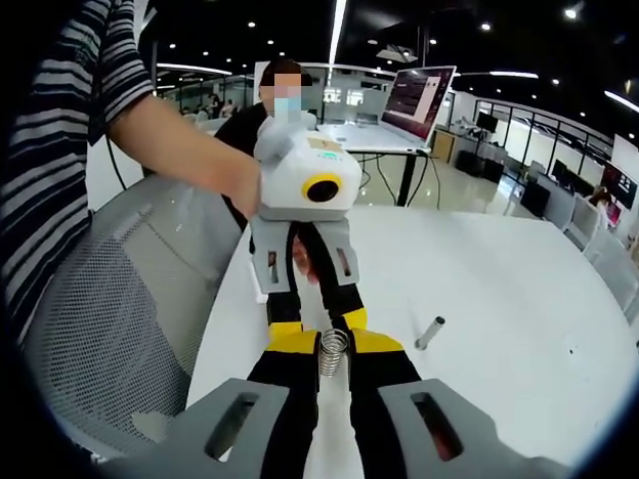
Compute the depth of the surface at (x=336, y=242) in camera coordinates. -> About 7 inches.
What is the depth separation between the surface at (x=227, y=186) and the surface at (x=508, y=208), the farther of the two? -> About 100 inches.
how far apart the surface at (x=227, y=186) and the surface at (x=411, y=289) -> About 11 inches.
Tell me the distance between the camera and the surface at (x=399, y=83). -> About 23 inches.
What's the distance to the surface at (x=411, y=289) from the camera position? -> About 12 inches.
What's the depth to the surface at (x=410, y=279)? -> About 12 inches.
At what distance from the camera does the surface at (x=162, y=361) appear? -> About 7 inches.
